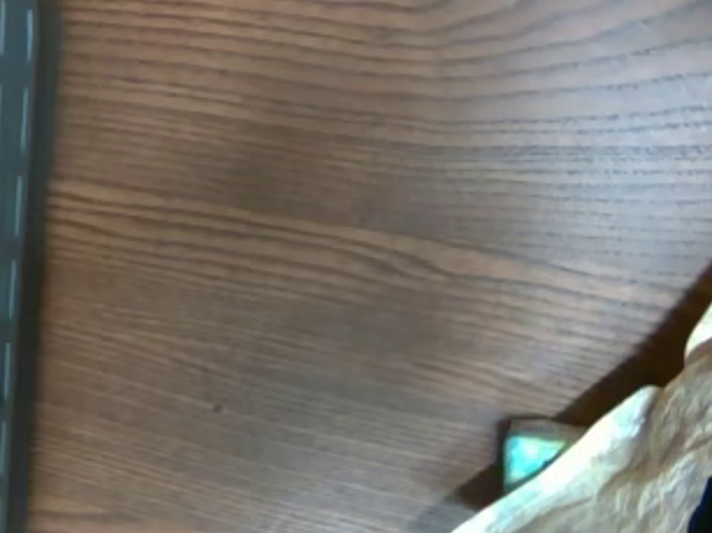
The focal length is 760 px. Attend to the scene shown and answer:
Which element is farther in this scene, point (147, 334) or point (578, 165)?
point (147, 334)

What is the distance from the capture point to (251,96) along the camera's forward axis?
0.33m

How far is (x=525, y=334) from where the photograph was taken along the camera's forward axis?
333mm

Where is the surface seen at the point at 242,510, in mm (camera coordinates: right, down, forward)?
(-55, 118, 365)

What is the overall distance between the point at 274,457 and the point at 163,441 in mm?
56

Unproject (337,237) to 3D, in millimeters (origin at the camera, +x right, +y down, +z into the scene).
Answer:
(-9, -13, 338)

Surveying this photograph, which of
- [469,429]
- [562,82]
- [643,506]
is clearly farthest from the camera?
[469,429]

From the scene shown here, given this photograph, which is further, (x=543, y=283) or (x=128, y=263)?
(x=128, y=263)

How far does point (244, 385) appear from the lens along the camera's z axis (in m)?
0.35

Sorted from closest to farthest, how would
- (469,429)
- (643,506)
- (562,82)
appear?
(643,506)
(562,82)
(469,429)

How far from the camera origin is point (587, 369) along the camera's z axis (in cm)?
33.1

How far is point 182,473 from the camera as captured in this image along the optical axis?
1.203ft

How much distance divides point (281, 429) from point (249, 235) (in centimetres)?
9.3

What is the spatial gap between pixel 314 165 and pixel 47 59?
0.13 meters

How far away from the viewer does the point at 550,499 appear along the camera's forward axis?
0.31m

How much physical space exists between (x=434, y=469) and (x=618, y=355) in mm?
96

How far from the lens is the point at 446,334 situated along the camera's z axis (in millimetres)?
338

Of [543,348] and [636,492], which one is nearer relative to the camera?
[636,492]

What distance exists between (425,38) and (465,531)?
0.680ft

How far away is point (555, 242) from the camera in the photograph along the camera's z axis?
1.066 ft

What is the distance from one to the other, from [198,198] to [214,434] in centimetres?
11.3

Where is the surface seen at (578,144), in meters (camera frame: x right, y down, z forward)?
(0.093, -0.051, 0.317)

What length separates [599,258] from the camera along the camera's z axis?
1.060 feet
